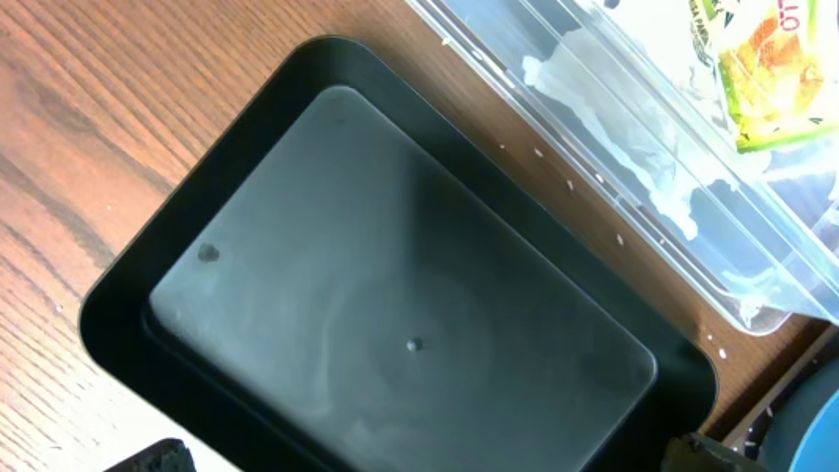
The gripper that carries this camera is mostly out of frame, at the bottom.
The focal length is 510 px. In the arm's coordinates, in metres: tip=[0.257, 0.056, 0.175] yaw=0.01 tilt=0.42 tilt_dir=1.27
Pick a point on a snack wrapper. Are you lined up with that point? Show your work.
Snack wrapper: at (770, 38)
Going straight down, the gripper lands at: (378, 328)
Offset right in the image ≈ 0.178 m
Offset up in the image ≈ 0.141 m
Image right, in the arm's axes = (cos(yaw), sin(yaw)) = (cos(0.01), sin(0.01)) = (1.000, 0.010)
Image up, in the arm's axes = (-sin(yaw), cos(yaw)) = (-0.010, 1.000)
Move = offset right × image right + offset up × image up = 0.178 × (1.000, 0.010) + 0.141 × (-0.010, 1.000) = (0.177, 0.143) m
Goal = tip + move = (0.257, 0.056) + (0.177, 0.143) = (0.434, 0.199) m
Distance to move = √(0.177² + 0.143²) = 0.228 m
Lined up (within 0.02 m)? 0.228 ≥ 0.02, so no
